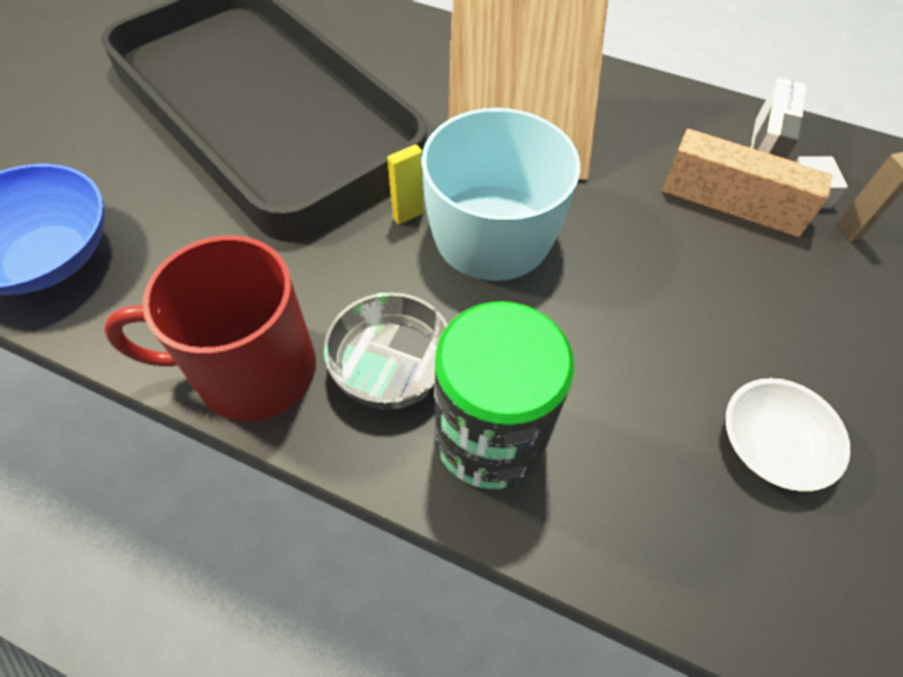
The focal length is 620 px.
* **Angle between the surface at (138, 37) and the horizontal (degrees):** 89 degrees
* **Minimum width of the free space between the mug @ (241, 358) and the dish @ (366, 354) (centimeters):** 1.0 cm
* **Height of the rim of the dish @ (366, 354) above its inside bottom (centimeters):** 2.5 cm
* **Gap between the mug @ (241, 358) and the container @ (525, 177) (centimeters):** 11.6 cm
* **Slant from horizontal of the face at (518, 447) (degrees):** 90 degrees
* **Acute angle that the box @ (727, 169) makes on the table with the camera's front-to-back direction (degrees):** 66 degrees
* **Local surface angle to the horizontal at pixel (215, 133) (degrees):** 0 degrees
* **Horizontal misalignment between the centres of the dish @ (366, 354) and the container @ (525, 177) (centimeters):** 14.7 cm
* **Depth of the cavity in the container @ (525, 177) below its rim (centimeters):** 7.2 cm
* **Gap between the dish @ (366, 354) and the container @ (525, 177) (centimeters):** 5.0 cm
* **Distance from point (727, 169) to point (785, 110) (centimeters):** 9.4 cm
